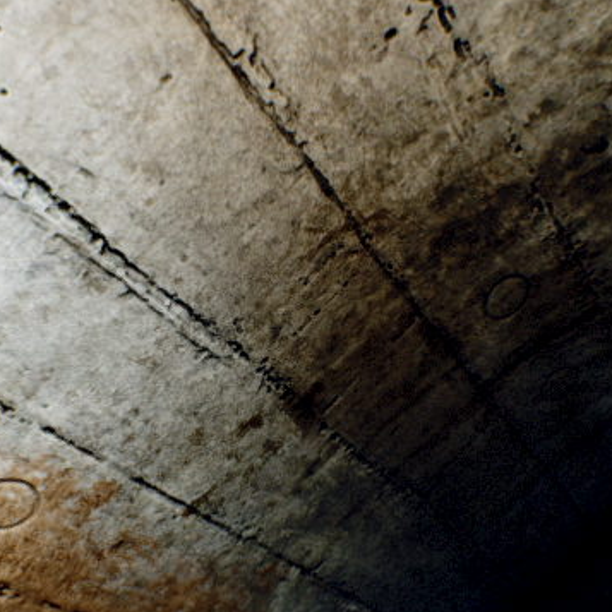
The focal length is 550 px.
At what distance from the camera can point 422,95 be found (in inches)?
39.9

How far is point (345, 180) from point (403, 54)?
221 millimetres

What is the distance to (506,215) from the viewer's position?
119cm

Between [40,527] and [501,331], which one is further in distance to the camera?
[501,331]

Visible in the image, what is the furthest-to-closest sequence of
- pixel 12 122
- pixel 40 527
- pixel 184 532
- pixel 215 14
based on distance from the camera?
pixel 184 532 → pixel 40 527 → pixel 215 14 → pixel 12 122

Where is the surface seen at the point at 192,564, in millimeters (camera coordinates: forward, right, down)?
(1215, -265, 607)

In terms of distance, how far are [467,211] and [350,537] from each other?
88 cm

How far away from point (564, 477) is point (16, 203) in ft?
5.65

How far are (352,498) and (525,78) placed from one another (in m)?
0.99

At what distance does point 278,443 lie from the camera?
121 cm

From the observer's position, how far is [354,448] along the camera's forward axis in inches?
52.1

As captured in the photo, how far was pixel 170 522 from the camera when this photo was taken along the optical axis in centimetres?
114

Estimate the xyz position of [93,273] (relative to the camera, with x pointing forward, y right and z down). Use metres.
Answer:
(0.90, -0.36, -0.05)

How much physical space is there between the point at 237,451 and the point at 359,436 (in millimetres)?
317

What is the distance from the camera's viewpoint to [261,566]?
1319mm

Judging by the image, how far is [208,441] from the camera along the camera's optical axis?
3.68 feet

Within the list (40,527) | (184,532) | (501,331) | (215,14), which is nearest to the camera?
(215,14)

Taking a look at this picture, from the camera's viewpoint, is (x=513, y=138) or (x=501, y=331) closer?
(x=513, y=138)

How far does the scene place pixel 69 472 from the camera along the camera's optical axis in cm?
100

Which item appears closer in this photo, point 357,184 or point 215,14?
point 215,14

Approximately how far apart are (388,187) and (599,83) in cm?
40

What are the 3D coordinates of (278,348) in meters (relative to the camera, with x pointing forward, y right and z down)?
(1.13, -0.06, 0.09)

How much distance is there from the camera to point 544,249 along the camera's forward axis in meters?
1.26
